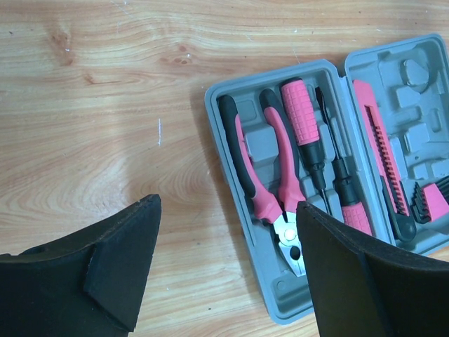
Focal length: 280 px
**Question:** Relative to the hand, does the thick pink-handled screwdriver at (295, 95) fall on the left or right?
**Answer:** right

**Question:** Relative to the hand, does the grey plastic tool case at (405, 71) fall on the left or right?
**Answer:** right

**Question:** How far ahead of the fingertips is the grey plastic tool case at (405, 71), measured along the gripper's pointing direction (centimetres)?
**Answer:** approx. 17.2 centimetres

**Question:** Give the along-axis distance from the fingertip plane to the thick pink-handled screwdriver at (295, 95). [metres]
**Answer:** approx. 0.115 metres

